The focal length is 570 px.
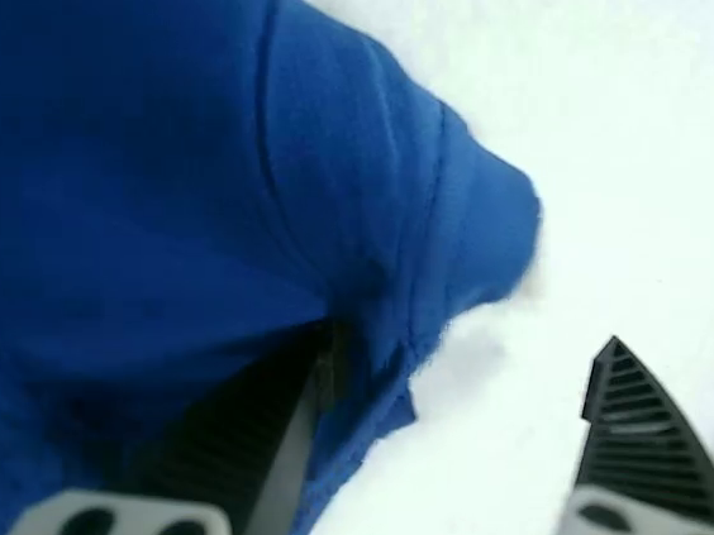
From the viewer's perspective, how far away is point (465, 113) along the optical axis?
0.425 feet

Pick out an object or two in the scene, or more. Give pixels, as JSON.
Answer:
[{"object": "blue shirt", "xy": [151, 181]}]

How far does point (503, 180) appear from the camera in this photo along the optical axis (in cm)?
12.8

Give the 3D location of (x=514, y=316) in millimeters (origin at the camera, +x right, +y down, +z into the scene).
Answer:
(38, 12, 139)

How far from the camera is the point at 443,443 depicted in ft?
0.465

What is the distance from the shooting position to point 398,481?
142mm

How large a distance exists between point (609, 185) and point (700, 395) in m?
0.062

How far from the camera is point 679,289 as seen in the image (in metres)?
0.144

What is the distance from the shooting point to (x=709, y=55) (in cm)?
13.5

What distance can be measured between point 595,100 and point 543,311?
5.1 cm

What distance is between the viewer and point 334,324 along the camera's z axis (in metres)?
0.129

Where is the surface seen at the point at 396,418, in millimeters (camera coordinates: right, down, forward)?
(9, 36, 138)

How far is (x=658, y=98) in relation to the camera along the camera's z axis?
0.443 ft

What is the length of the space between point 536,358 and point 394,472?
4.4 centimetres
